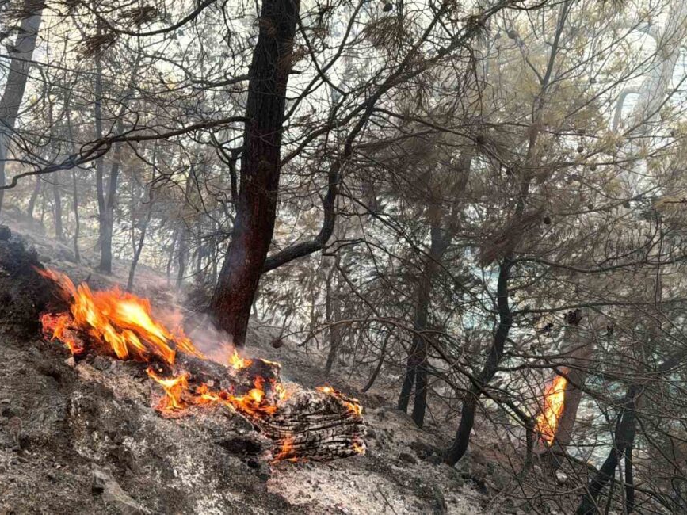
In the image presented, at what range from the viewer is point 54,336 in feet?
13.1

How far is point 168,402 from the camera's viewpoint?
415 centimetres

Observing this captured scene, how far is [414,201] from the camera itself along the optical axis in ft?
18.9

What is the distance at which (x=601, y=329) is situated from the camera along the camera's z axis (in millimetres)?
5317

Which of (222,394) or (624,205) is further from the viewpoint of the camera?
(624,205)

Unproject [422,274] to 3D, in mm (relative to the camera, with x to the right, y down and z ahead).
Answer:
(869, 186, 5828)

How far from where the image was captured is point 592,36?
6.23 m

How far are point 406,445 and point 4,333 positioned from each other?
442cm

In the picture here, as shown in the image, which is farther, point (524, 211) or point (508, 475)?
point (508, 475)

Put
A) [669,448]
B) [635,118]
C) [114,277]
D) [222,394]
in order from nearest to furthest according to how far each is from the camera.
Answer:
[222,394] < [669,448] < [635,118] < [114,277]

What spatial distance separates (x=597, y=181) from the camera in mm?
5619

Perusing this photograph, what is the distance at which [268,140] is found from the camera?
4.96 m

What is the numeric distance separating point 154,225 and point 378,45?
41.6ft

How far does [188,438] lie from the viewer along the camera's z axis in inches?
155

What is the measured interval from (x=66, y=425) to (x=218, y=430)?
1097mm

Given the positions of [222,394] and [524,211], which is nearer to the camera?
[222,394]

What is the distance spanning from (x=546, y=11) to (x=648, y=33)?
4.97 ft

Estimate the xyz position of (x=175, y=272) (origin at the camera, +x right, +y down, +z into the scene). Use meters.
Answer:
(-6.55, 0.61, 21.51)

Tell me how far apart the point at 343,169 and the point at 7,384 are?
2.98 m

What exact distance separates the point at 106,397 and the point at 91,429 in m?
0.33

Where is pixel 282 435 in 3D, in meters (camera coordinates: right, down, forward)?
(-0.51, 1.50, 4.56)

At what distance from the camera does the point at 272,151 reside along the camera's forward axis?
5.10 meters

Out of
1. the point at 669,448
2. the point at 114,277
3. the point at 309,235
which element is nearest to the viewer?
the point at 669,448
